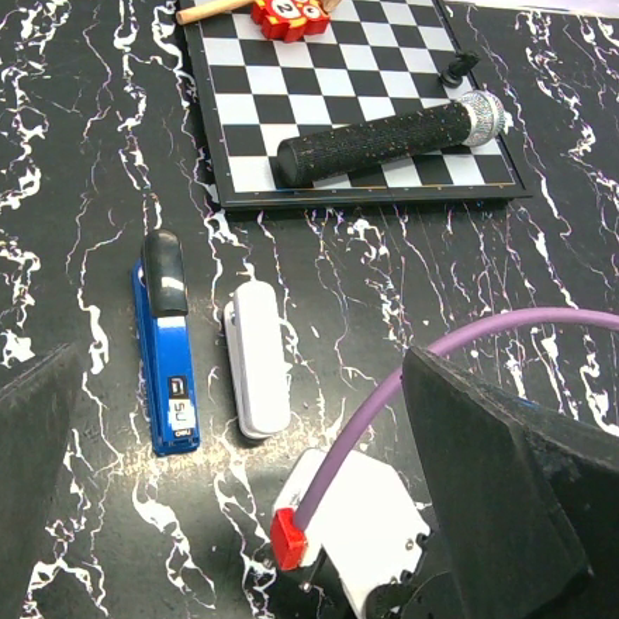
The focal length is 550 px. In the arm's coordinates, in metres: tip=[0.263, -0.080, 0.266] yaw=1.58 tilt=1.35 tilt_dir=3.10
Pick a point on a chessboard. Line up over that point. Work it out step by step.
Chessboard: at (266, 92)
Spot straight below the gripper: (154, 486)
Error right in the image ≈ 0.071 m
Error up in the image ≈ 0.350 m
Image right, in the arm's axes = (cos(yaw), sin(yaw)) = (cos(1.58), sin(1.58)) = (-0.009, 1.000)
Image up, in the arm's axes = (-sin(yaw), cos(yaw)) = (-1.000, -0.009)
Move = error right × image right + error up × image up = 0.071 × (-0.009, 1.000) + 0.350 × (-1.000, -0.009) = (-0.351, 0.068) m
New position = tip + move = (0.263, -0.080) + (-0.351, 0.068) = (-0.088, -0.012) m
Length of the move = √((-0.351)² + 0.068²) = 0.358 m
Already lined up (within 0.02 m)? 0.358 ≥ 0.02, so no
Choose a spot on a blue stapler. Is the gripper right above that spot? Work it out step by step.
Blue stapler: at (161, 289)
Spot straight below the gripper: (154, 486)
Error right in the image ≈ -0.010 m
Error up in the image ≈ 0.121 m
Image right, in the arm's axes = (cos(yaw), sin(yaw)) = (cos(1.58), sin(1.58)) = (-0.009, 1.000)
Image up, in the arm's axes = (-sin(yaw), cos(yaw)) = (-1.000, -0.009)
Move = error right × image right + error up × image up = -0.010 × (-0.009, 1.000) + 0.121 × (-1.000, -0.009) = (-0.121, -0.011) m
New position = tip + move = (0.263, -0.080) + (-0.121, -0.011) = (0.142, -0.091) m
Length of the move = √((-0.121)² + (-0.011)²) = 0.121 m
Lined up (within 0.02 m)? 0.121 ≥ 0.02, so no
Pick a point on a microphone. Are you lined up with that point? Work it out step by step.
Microphone: at (470, 120)
Spot straight below the gripper: (154, 486)
Error right in the image ≈ 0.253 m
Error up in the image ≈ 0.320 m
Image right, in the arm's axes = (cos(yaw), sin(yaw)) = (cos(1.58), sin(1.58)) = (-0.009, 1.000)
Image up, in the arm's axes = (-sin(yaw), cos(yaw)) = (-1.000, -0.009)
Move = error right × image right + error up × image up = 0.253 × (-0.009, 1.000) + 0.320 × (-1.000, -0.009) = (-0.322, 0.250) m
New position = tip + move = (0.263, -0.080) + (-0.322, 0.250) = (-0.059, 0.170) m
Length of the move = √((-0.322)² + 0.250²) = 0.408 m
Lined up (within 0.02 m)? 0.408 ≥ 0.02, so no
